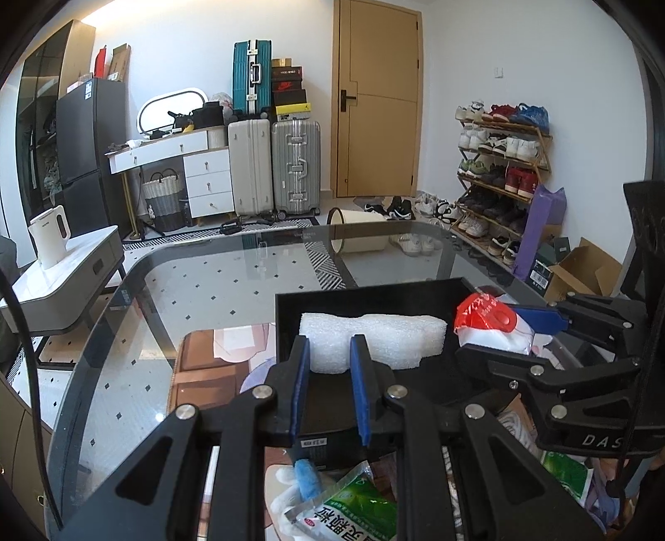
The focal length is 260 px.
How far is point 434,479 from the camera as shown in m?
0.042

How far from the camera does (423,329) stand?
141mm

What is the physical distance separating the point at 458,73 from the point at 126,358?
100.60 inches

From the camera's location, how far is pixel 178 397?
7.10 inches

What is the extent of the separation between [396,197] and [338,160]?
0.654 m

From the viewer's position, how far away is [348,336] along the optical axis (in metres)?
0.130

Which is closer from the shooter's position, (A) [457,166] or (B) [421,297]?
(B) [421,297]

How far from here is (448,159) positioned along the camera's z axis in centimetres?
194.2

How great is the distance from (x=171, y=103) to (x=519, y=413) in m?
2.473

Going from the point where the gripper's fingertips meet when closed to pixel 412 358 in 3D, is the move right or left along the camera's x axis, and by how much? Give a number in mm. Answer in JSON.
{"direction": "right", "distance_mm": 46}

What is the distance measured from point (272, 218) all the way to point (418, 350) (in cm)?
181.0

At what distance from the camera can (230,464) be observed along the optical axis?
46 mm

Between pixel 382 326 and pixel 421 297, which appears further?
pixel 421 297

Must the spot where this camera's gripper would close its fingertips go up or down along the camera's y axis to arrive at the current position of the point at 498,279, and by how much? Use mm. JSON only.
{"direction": "up", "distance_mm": 31}

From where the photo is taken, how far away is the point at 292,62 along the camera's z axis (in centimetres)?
158.6

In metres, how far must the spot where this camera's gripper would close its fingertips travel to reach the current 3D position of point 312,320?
0.016

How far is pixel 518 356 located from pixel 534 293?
13.83 inches

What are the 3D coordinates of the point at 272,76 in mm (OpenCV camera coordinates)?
(-433, -1475, 1418)

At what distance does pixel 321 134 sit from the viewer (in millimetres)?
2024

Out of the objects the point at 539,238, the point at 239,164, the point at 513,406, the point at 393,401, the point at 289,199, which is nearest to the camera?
the point at 393,401

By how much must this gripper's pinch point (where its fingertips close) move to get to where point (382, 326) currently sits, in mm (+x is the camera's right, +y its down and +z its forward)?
(29, -7, 10)

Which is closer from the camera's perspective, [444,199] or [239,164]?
[239,164]

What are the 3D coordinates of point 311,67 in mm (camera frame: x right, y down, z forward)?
(-174, -1804, 1650)

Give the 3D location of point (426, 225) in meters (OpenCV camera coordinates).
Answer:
(0.232, -0.126, 0.586)

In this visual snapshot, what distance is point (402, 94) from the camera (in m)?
1.933

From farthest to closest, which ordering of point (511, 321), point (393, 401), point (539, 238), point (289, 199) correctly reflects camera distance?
point (289, 199), point (539, 238), point (511, 321), point (393, 401)

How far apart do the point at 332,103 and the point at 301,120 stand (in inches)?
23.67
